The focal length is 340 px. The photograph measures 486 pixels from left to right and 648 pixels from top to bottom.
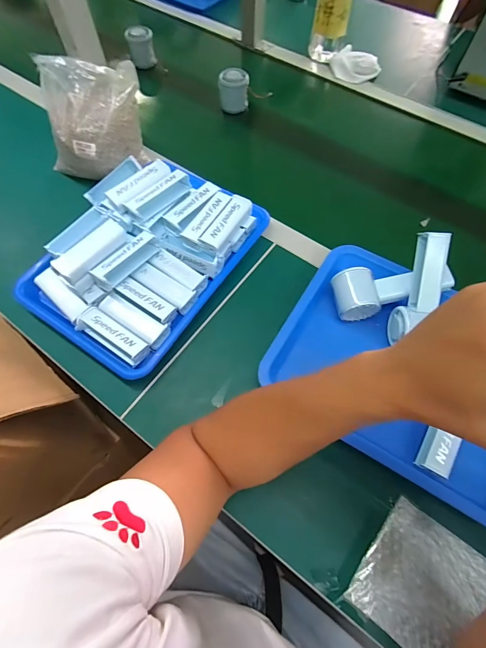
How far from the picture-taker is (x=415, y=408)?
0.206 meters

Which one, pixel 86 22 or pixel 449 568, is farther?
pixel 86 22

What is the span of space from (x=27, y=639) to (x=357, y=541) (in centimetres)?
33.3

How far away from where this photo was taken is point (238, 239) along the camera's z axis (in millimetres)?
531

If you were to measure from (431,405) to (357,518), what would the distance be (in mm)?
257

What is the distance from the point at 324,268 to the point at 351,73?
22.02 inches

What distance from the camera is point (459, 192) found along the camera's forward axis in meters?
0.770

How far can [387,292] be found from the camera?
17.93 inches

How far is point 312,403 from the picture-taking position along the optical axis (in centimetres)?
26.3

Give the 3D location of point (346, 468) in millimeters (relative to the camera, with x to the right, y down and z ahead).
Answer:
(125, 174, 411)

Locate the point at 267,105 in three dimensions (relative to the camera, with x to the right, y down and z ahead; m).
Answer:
(0.068, -0.609, 0.950)

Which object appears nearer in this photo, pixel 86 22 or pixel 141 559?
pixel 141 559

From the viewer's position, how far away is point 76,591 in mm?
174

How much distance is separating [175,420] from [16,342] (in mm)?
255

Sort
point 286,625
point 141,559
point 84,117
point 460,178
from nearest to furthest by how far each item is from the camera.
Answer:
1. point 141,559
2. point 286,625
3. point 84,117
4. point 460,178

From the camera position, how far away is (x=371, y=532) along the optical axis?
380mm

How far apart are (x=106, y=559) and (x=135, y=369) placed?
0.266m

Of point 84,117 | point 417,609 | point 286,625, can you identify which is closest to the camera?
point 417,609

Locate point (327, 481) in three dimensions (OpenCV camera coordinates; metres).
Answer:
(0.101, 0.187, 0.406)

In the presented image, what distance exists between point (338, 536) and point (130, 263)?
0.439 meters

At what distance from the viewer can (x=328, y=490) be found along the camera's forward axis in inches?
15.78

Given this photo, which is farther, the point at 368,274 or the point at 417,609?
the point at 368,274

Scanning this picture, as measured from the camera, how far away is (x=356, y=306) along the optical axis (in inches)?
17.49
